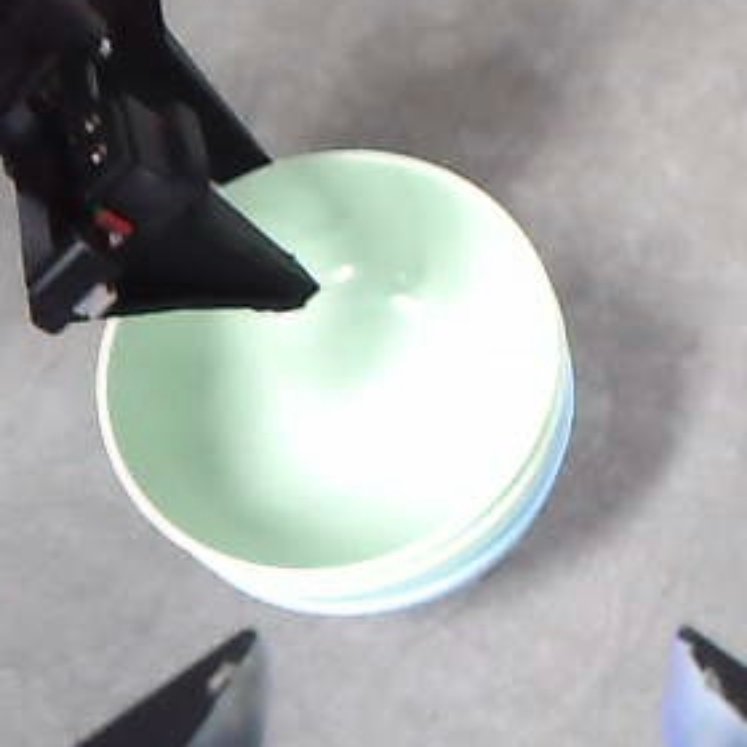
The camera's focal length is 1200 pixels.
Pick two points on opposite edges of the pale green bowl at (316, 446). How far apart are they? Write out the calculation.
Actual size ~ 13.5 cm
Edges: (190, 548), (487, 198)
Apparent size = sqrt((487 - 190)**2 + (548 - 198)**2) = 459 px
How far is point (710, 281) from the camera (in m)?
0.429
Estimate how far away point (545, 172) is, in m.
0.458
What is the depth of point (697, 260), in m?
0.434
